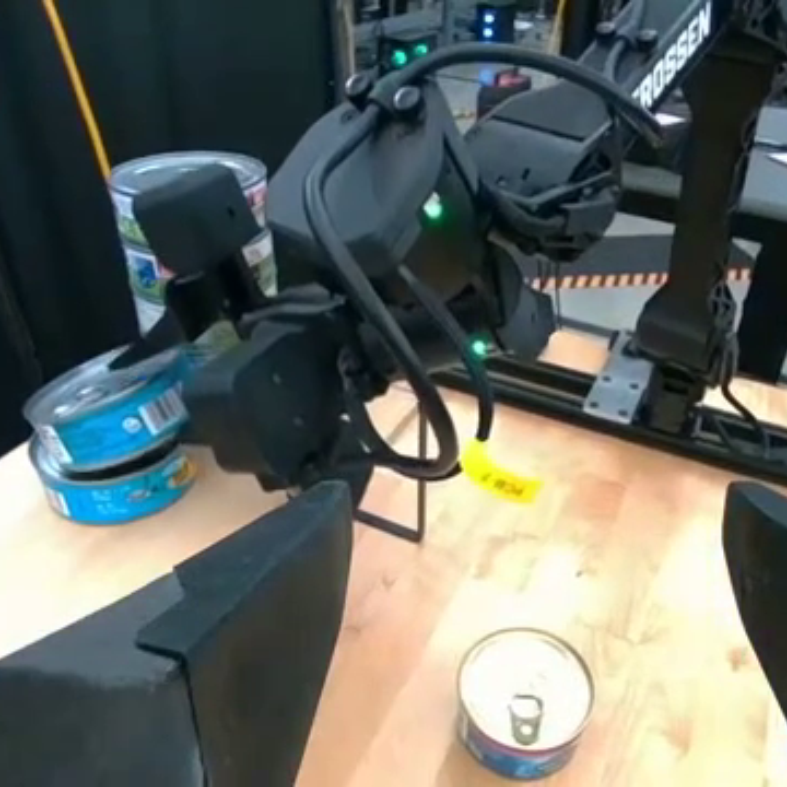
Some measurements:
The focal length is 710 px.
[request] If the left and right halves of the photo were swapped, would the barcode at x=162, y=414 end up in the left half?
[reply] no
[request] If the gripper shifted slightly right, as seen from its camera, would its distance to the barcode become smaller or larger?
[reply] larger
